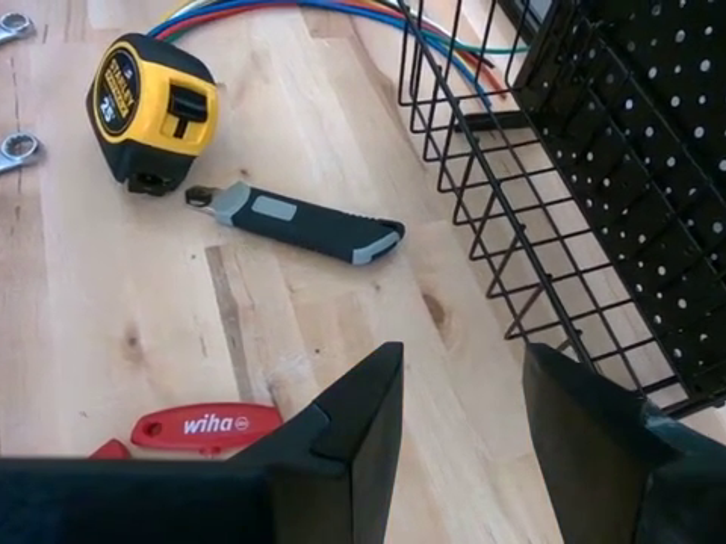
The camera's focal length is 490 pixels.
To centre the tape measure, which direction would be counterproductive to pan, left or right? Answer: right
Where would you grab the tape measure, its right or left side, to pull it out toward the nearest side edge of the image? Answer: left
